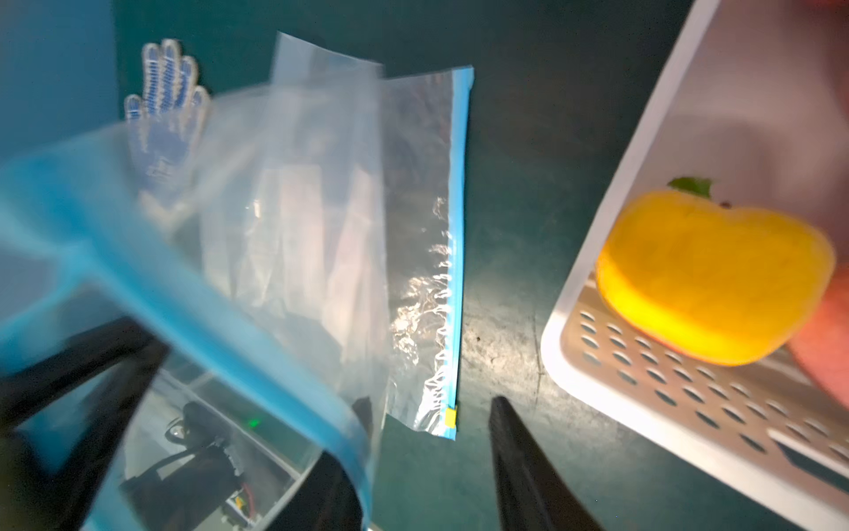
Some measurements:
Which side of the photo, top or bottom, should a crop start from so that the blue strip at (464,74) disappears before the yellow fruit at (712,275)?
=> top
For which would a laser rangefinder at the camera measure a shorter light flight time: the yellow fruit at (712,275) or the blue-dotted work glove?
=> the yellow fruit
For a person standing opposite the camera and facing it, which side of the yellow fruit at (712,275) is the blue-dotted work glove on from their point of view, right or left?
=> right
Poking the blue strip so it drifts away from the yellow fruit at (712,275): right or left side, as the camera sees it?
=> right
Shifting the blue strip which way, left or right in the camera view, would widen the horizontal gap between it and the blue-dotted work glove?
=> right
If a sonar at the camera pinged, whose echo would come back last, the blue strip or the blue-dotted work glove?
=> the blue-dotted work glove
